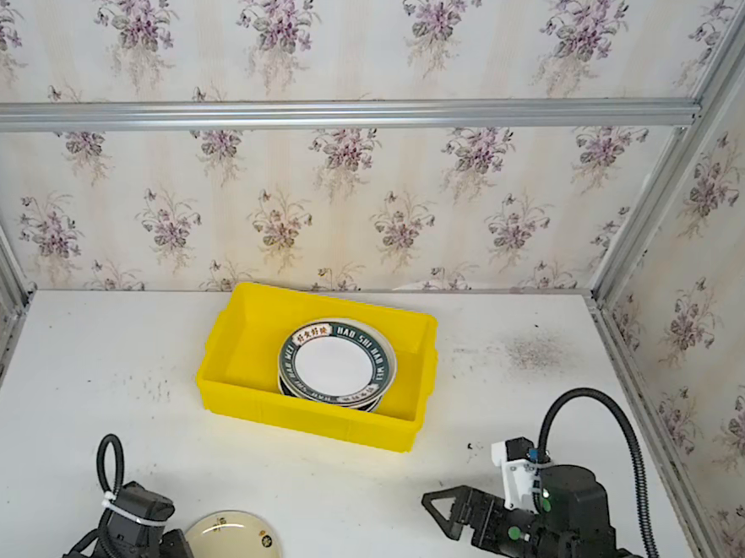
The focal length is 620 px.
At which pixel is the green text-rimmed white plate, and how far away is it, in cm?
(351, 364), 105.1 cm
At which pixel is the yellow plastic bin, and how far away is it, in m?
(237, 376), 1.119 m
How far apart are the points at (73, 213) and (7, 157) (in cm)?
14.3
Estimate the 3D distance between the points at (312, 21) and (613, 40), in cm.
45.7
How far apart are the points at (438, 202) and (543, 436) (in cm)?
56.6
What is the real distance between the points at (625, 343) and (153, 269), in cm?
95.6
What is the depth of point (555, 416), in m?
0.727
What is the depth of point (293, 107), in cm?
103.0
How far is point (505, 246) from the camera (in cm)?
122.8
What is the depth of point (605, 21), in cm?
91.4
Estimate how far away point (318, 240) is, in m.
1.208
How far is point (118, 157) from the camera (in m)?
1.098
